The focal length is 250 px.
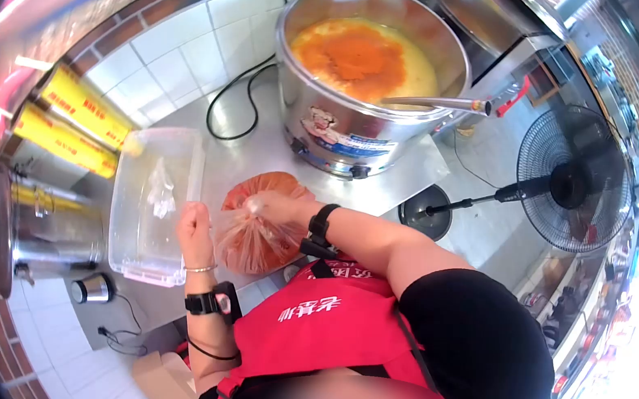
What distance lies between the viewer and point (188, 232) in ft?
1.189

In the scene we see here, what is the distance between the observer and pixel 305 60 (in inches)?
20.65

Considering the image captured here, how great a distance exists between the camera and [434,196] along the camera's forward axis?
146.8 centimetres

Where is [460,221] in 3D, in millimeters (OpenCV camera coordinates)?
(991, 160, 1557)

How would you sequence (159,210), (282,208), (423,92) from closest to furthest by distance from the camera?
1. (282,208)
2. (423,92)
3. (159,210)

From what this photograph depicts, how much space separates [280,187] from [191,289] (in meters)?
0.327

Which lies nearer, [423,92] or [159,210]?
[423,92]

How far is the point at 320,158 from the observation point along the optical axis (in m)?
0.651

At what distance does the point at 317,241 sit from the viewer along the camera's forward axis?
45.6 cm

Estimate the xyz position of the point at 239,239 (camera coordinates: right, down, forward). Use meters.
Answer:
(-0.183, 0.090, 0.547)

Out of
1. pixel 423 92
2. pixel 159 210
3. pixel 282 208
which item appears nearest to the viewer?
pixel 282 208

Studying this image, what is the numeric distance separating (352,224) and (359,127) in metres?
0.258

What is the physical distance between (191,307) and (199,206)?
168 mm

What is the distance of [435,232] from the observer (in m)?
1.556

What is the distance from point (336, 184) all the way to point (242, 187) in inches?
21.88

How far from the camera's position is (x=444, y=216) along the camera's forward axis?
59.60 inches

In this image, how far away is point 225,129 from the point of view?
0.707 m

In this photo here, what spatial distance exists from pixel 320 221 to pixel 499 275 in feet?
5.959

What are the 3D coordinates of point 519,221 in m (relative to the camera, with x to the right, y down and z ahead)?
(1.615, 0.189, 1.550)

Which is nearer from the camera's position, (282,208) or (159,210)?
(282,208)

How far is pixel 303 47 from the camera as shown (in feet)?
1.731

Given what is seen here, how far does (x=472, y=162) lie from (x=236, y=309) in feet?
6.258
